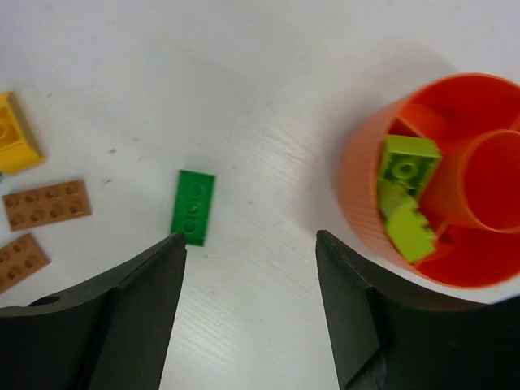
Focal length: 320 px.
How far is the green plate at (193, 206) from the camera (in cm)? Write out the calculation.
Physical span ≈ 3.1 cm
Edges: (174, 205), (208, 210)
Span in pixels = √((208 − 174)² + (210 − 205)²) = 34 px
Distance from the camera = focal length × physical span / span in pixels = 320 × 3.1 / 34 = 29.2 cm
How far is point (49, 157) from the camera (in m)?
0.27
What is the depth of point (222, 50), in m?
0.29
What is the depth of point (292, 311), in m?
0.30
